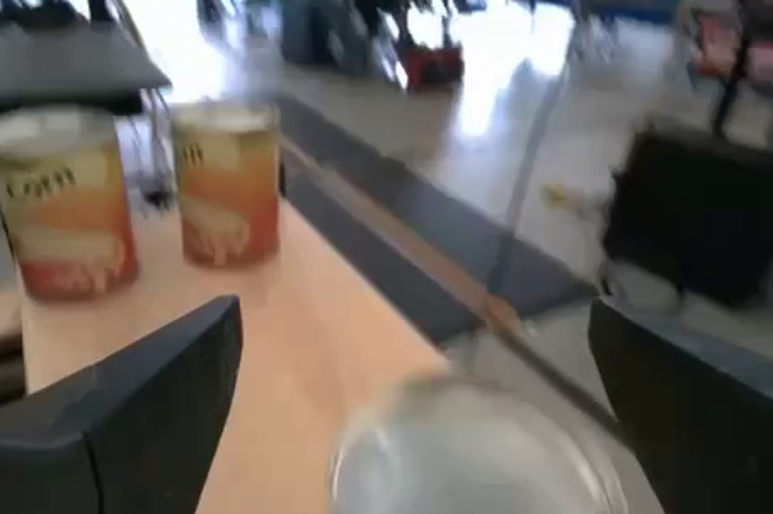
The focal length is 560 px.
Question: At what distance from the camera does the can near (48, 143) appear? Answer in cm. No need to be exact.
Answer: That's 28 centimetres.

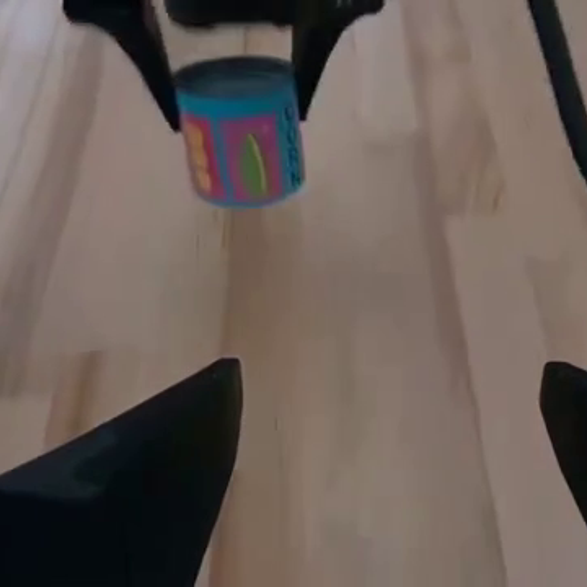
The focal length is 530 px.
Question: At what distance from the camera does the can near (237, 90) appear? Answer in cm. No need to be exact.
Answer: That's 24 centimetres.

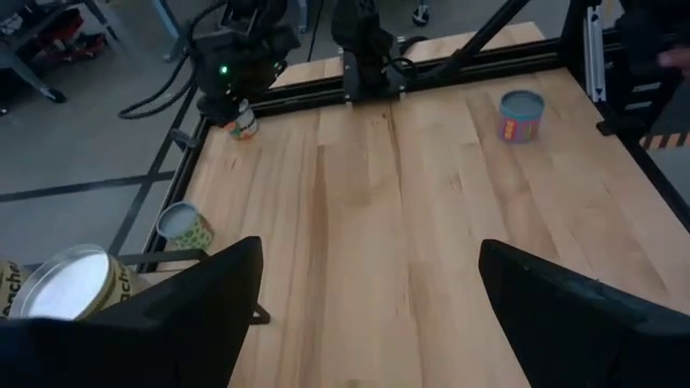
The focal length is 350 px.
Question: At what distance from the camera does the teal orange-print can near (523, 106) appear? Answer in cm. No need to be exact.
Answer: That's 53 centimetres.

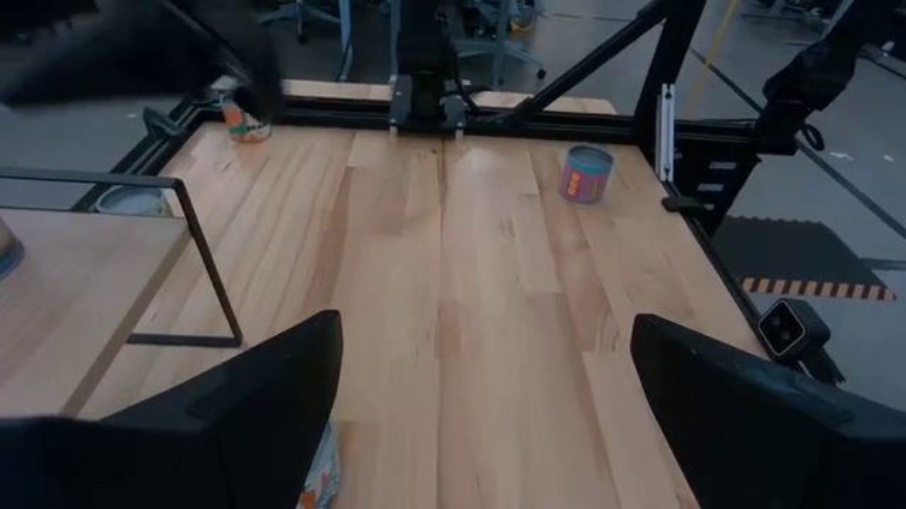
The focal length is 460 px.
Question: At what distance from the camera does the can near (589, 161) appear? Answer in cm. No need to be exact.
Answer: That's 62 centimetres.

